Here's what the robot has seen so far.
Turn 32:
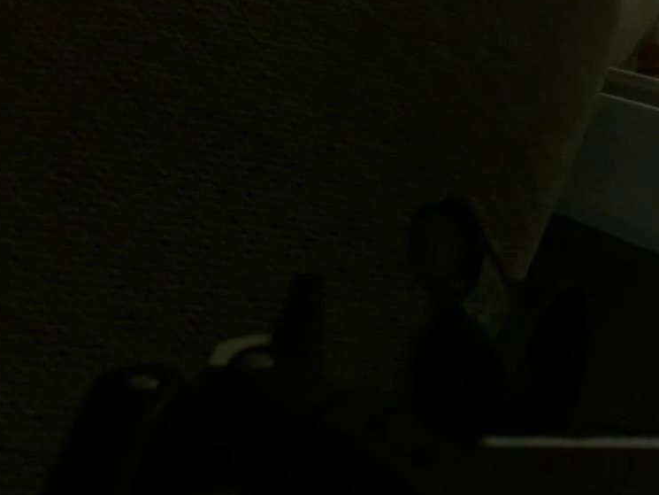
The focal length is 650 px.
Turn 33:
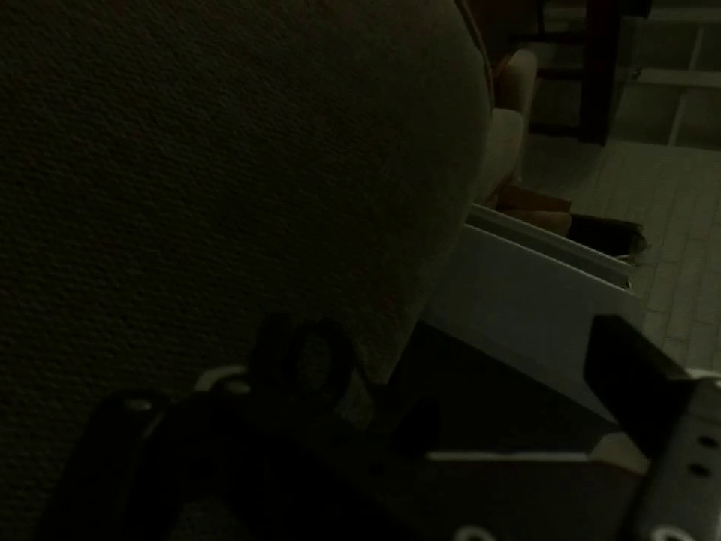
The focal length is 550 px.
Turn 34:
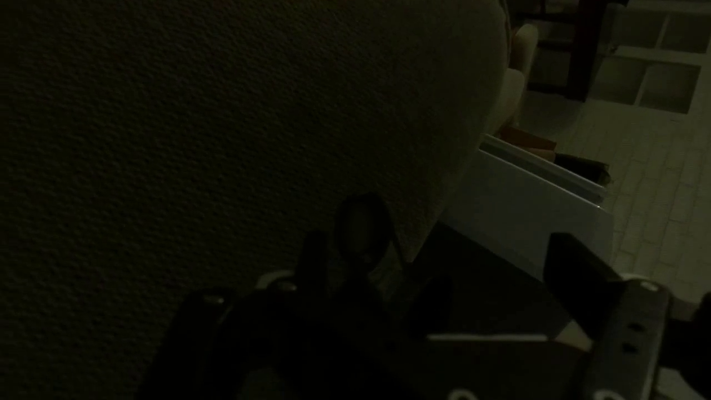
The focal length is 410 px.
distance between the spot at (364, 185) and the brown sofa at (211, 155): 0.079 metres
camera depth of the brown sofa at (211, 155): 0.168 metres
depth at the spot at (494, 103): 0.330 metres
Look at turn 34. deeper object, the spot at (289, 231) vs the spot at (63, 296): the spot at (289, 231)
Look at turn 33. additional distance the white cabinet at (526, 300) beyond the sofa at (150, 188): 0.255 metres
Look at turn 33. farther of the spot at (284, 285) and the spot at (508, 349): the spot at (508, 349)
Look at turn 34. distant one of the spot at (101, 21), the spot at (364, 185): the spot at (364, 185)
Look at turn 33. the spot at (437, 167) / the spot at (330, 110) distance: 0.079 metres
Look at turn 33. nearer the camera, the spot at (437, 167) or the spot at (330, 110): the spot at (330, 110)
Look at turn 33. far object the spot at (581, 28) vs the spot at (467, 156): the spot at (581, 28)
